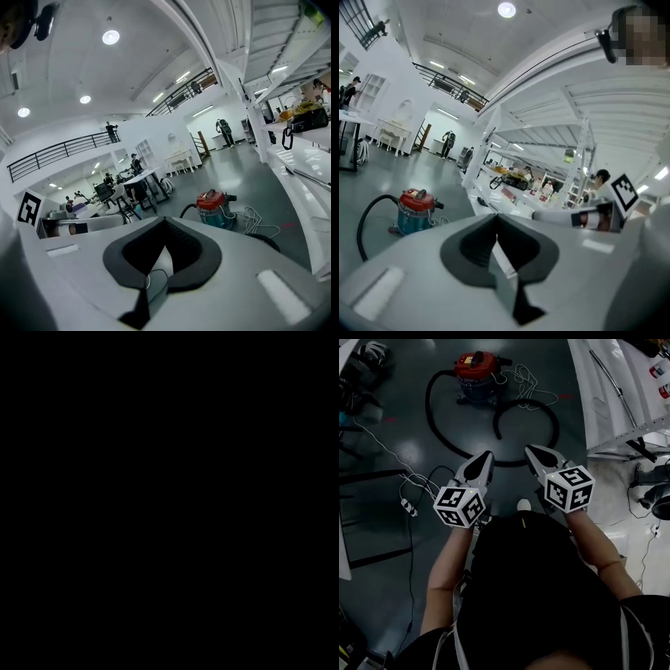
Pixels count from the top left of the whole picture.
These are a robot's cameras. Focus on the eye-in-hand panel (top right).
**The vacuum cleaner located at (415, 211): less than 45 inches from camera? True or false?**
True.

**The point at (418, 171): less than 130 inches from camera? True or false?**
True.

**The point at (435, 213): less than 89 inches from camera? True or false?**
True.

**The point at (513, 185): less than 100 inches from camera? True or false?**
True.

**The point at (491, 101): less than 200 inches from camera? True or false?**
True.

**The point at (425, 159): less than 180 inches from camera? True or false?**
True.

